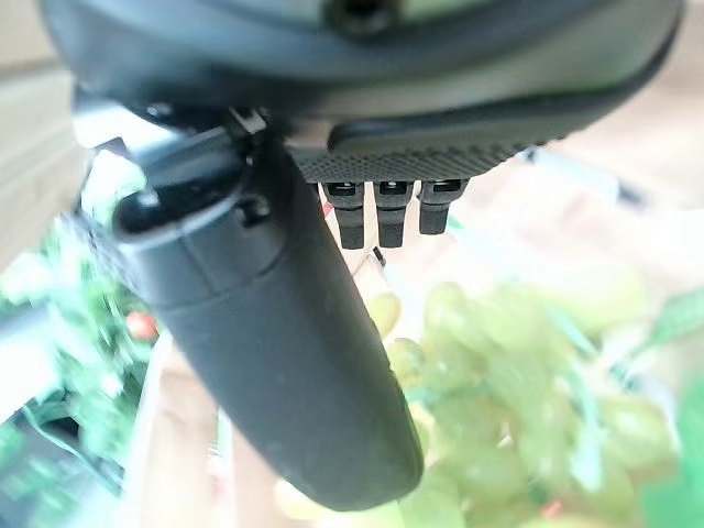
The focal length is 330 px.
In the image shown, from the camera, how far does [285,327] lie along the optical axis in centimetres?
7.3

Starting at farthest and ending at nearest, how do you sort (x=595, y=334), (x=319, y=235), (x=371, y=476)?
(x=595, y=334), (x=371, y=476), (x=319, y=235)

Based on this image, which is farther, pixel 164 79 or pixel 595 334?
pixel 595 334

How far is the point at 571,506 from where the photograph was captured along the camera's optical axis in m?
0.096

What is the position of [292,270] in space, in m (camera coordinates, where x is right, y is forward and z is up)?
(-0.012, 0.069, 0.001)

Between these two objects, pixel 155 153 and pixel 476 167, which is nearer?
pixel 155 153

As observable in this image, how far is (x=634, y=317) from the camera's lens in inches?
5.36

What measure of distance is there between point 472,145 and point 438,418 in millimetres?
91

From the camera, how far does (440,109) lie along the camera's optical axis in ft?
0.185

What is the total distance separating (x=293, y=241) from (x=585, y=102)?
57 mm

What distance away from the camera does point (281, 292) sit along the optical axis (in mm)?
69

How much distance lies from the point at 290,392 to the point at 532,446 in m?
0.081

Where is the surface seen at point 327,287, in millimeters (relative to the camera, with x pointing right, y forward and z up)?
(-5, 76, -3)

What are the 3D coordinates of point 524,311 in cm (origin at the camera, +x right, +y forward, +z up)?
(6.7, 12.7, -1.5)

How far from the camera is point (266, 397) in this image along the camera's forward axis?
0.079m

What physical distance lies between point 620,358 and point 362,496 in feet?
0.418

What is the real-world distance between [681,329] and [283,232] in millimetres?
178

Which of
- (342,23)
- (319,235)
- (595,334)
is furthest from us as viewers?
(595,334)

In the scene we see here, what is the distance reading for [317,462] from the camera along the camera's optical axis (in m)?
0.092

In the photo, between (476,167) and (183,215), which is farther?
(476,167)

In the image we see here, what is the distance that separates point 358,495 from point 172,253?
0.292 ft

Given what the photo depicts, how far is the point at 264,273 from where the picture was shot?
0.218 ft

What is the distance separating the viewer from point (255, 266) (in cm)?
6.5
